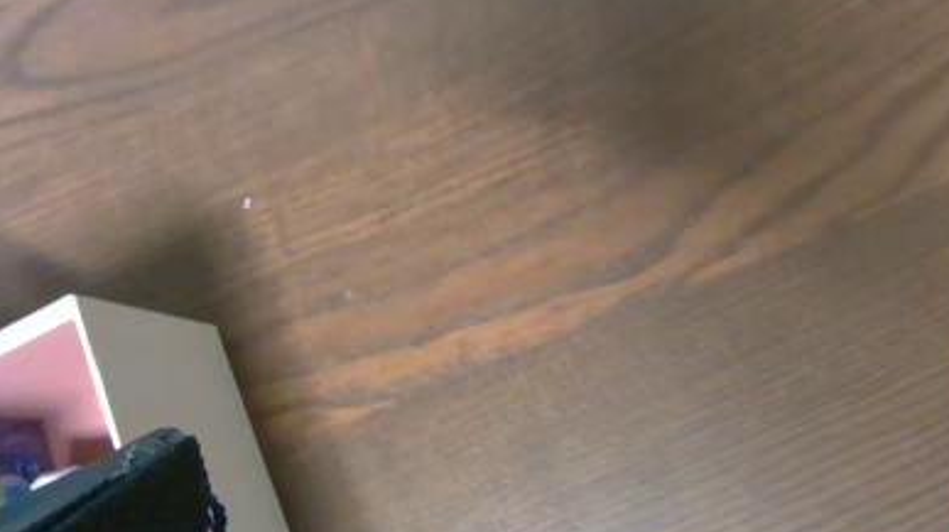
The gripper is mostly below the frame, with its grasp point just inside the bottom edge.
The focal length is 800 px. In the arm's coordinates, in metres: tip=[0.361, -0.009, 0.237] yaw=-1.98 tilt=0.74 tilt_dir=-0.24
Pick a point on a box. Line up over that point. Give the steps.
Box: pixel (109, 368)
Where the gripper would land: (670, 474)
Error right in the image: about -0.193 m
Error up in the image: about 0.034 m
Image right, in the arm's axes = (cos(yaw), sin(yaw)) = (cos(-1.98), sin(-1.98)) = (-0.398, -0.917)
Image up, in the arm's axes = (-sin(yaw), cos(yaw)) = (0.917, -0.398)
Move = error right * image right + error up * image up = -0.193 * (-0.398, -0.917) + 0.034 * (0.917, -0.398) = (0.108, 0.163) m
New position = tip + move = (0.361, -0.009) + (0.108, 0.163) = (0.469, 0.154) m
Length of the move = sqrt(0.108^2 + 0.163^2) = 0.196 m
Lined up already (within 0.02 m)? 0.196 >= 0.02, so no
